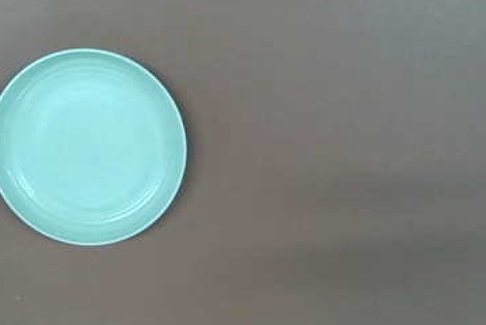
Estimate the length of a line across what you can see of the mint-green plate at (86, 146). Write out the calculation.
True size ~ 19.9 cm
Edge pixels: (87, 49), (87, 244)
Size in pixels = 244 - 49 = 195 px
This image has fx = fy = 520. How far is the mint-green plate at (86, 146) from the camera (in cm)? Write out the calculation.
Distance from the camera = focal length * true size / size in pixels = 520 * 19.9 / 195 = 53.1 cm
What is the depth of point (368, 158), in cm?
55.3
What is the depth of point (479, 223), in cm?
57.1
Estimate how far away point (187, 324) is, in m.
0.60
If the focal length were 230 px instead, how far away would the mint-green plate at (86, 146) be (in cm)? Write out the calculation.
Distance from the camera = focal length * true size / size in pixels = 230 * 19.9 / 195 = 23.5 cm
